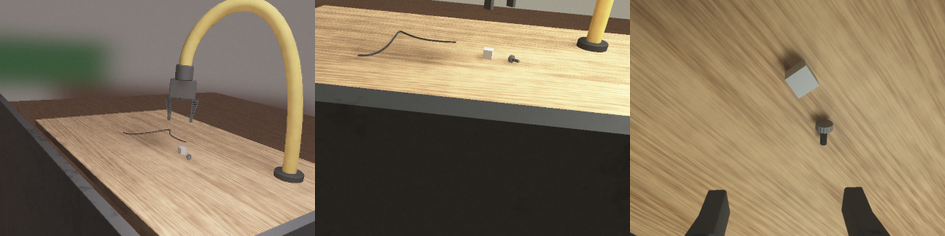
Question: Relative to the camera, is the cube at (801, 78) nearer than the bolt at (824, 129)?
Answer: yes

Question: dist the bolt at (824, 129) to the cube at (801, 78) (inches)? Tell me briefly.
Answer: The distance is about 2.5 in.

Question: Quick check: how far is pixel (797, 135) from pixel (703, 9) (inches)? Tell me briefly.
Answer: ~6.2 in

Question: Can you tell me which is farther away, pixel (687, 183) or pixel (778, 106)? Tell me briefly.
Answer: Pixel (687, 183), by depth.

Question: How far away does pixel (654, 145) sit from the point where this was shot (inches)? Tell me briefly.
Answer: Roughly 10.4 in.

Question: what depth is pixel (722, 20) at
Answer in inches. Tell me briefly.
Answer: Maybe 7.9 in.

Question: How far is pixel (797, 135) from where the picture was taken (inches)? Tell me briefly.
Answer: I'd say 10.2 in.

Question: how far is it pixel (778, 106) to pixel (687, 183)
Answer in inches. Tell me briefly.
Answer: They're about 6.6 in apart.

